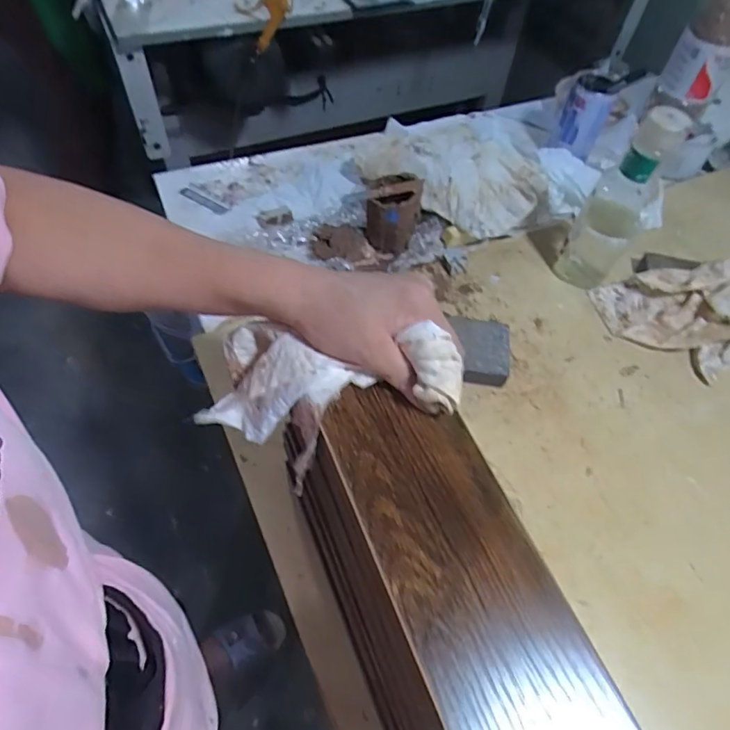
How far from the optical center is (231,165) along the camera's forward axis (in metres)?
0.737

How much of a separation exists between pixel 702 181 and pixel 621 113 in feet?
0.568

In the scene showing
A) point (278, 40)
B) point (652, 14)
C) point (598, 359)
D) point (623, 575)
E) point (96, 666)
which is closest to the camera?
point (96, 666)

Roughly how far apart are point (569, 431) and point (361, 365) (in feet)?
0.962

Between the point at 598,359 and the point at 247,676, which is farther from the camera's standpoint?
the point at 247,676

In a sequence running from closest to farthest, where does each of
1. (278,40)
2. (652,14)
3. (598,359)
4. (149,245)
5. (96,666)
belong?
1. (96,666)
2. (149,245)
3. (598,359)
4. (278,40)
5. (652,14)

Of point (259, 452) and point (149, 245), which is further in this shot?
point (259, 452)

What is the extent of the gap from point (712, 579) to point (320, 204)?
600 millimetres

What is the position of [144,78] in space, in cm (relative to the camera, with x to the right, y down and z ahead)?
(-43.0, -55.9, 99.3)

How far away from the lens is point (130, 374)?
1483 mm

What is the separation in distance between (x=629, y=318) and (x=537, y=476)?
24.3 centimetres

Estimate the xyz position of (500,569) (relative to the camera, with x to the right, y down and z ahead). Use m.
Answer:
(0.073, 0.109, 0.272)

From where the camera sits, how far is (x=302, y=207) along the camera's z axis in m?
0.699

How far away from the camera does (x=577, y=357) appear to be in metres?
0.562

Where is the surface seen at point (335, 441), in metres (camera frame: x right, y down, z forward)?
(-0.018, 0.046, 0.307)

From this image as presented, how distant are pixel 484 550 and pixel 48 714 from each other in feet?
0.691

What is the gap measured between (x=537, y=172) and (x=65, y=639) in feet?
2.240

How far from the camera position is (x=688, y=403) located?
0.546 m

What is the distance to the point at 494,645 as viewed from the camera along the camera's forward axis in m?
0.253

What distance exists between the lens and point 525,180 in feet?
2.203

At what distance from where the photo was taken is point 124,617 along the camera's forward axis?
32.4 centimetres

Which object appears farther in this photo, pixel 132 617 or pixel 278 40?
pixel 278 40

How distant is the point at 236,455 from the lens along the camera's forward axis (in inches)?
18.96
